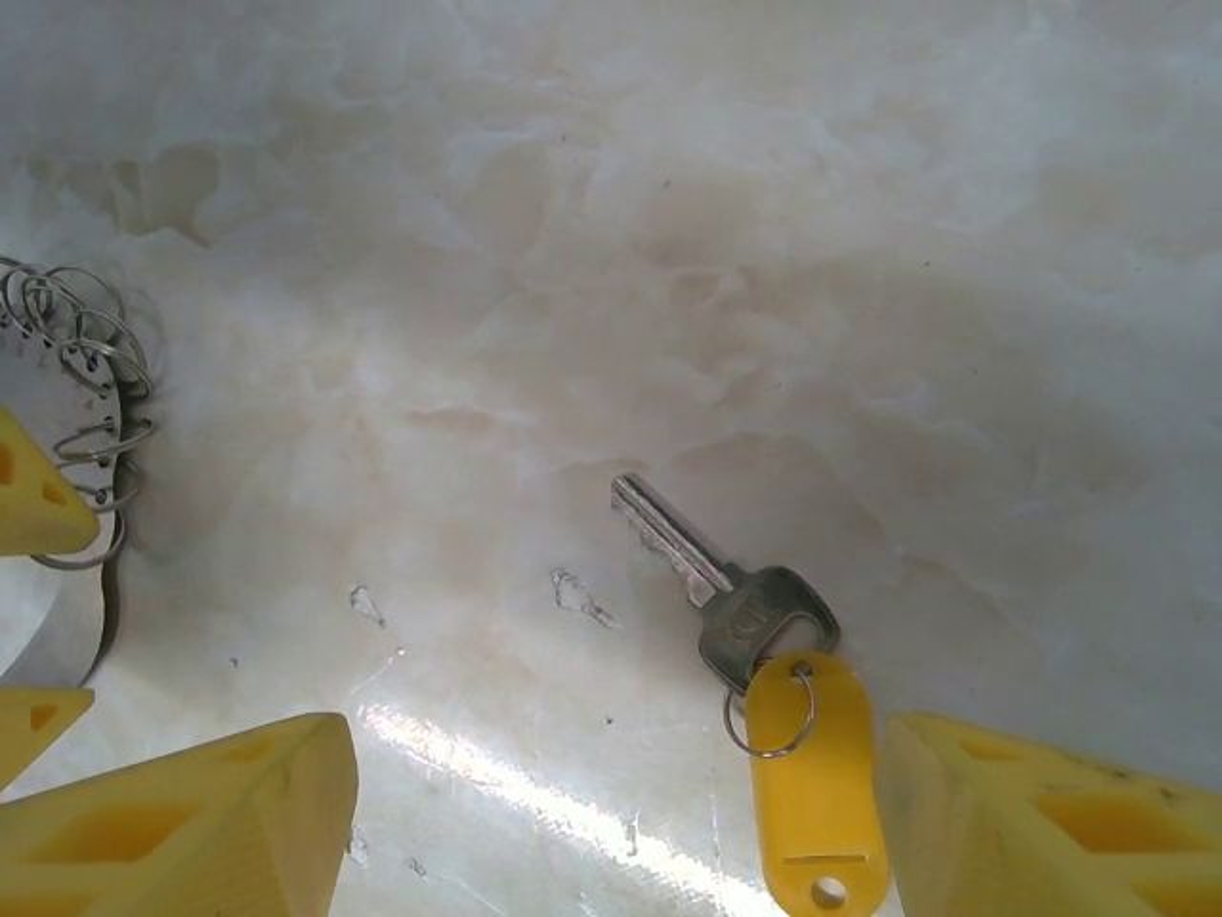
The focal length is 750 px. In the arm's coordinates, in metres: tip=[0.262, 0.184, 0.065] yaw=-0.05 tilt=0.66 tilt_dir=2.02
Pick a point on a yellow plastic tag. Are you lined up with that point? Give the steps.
Yellow plastic tag: at (810, 786)
Going straight down, the gripper lands at: (711, 681)
Offset right in the picture ≈ 0.018 m
Offset up in the picture ≈ -0.017 m
Picture right, in the arm's axes = (cos(yaw), sin(yaw)) = (cos(-0.05), sin(-0.05)) = (0.999, -0.050)
Picture up, in the arm's axes = (-sin(yaw), cos(yaw)) = (0.050, 0.999)
Move = offset right × picture right + offset up × picture up = 0.018 × (0.999, -0.050) + (-0.017) × (0.050, 0.999) = (0.017, -0.018) m
Target = tip + move = (0.262, 0.184) + (0.017, -0.018) = (0.279, 0.166) m
Distance to move = √(0.017² + (-0.018)²) = 0.025 m
Lined up (within 0.02 m)? 0.025 ≥ 0.02, so no
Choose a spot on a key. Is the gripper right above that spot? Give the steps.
Key: at (734, 598)
Going straight down, the gripper lands at: (711, 681)
Offset right in the picture ≈ 0.004 m
Offset up in the picture ≈ 0.016 m
Picture right, in the arm's axes = (cos(yaw), sin(yaw)) = (cos(-0.05), sin(-0.05)) = (0.999, -0.050)
Picture up, in the arm's axes = (-sin(yaw), cos(yaw)) = (0.050, 0.999)
Move = offset right × picture right + offset up × picture up = 0.004 × (0.999, -0.050) + 0.016 × (0.050, 0.999) = (0.005, 0.016) m
Target = tip + move = (0.262, 0.184) + (0.005, 0.016) = (0.267, 0.200) m
Distance to move = √(0.005² + 0.016²) = 0.017 m
Lined up (within 0.02 m)? 0.017 < 0.02, so yes
